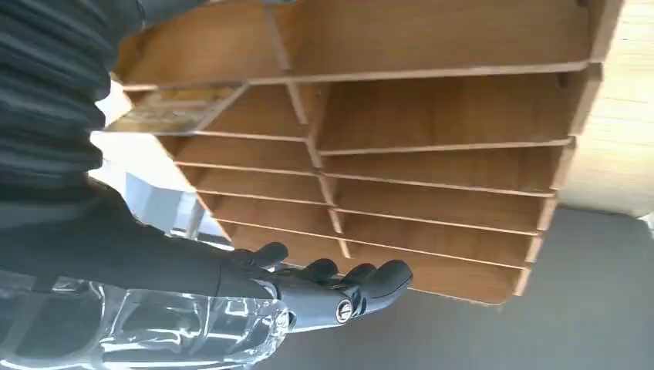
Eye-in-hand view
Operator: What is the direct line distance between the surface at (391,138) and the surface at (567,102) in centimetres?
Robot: 6.1 cm
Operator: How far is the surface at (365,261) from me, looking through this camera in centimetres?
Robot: 21.1 cm
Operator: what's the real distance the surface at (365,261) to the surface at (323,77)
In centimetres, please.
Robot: 12.8 cm
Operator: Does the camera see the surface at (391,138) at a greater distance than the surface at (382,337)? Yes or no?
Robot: no
